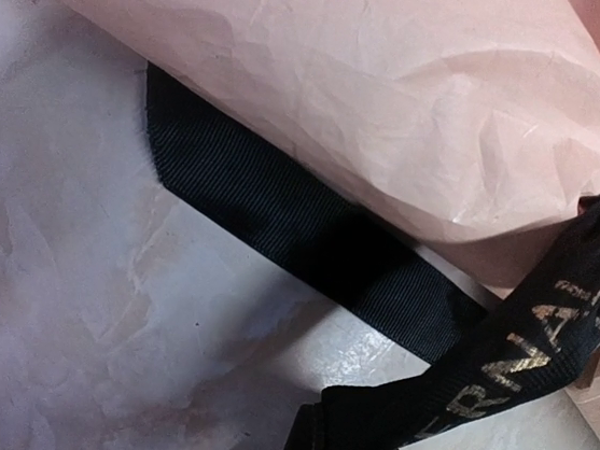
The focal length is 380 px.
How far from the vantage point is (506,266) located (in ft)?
0.26

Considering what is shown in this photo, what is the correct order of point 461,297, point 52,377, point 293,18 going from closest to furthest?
point 293,18 → point 52,377 → point 461,297

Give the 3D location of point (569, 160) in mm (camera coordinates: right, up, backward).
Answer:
(58, 14, -67)

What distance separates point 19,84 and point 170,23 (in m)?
0.07

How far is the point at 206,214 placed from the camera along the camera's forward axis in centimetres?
9.6

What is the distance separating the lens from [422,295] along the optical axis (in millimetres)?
107

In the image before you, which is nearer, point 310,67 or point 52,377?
point 310,67

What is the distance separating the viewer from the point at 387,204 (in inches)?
2.85

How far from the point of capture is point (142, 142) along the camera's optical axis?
3.68 inches

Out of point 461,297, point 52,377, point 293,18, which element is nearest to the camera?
point 293,18

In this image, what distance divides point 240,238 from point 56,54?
0.08 metres

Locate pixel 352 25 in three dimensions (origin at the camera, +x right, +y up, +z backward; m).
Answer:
(0.008, 0.033, -0.056)

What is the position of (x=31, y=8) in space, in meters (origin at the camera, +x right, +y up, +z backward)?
(-0.086, 0.069, -0.086)

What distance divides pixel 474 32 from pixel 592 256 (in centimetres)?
4.7

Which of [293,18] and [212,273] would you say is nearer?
[293,18]

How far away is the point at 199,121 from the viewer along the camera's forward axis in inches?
3.63

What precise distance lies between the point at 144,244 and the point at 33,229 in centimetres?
3.3

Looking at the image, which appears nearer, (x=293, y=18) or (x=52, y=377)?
(x=293, y=18)

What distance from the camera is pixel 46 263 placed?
0.280 feet

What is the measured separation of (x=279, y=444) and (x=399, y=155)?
0.275ft

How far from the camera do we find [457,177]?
6.7 cm

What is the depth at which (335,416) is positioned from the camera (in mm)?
79

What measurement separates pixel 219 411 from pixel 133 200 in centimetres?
6.0
